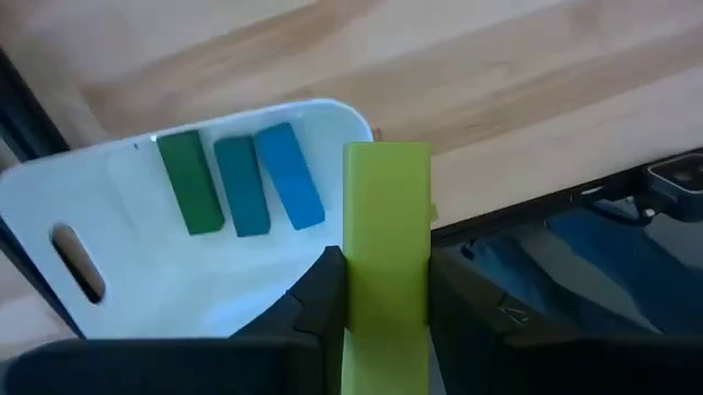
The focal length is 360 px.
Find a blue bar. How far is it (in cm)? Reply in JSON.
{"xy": [292, 173], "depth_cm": 25.0}
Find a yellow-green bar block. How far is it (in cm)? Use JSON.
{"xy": [383, 219], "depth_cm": 9.8}
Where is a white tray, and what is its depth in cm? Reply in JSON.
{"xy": [121, 286], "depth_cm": 25.8}
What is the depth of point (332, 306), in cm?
7.0
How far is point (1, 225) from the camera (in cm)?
23.7
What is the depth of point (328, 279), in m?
0.082
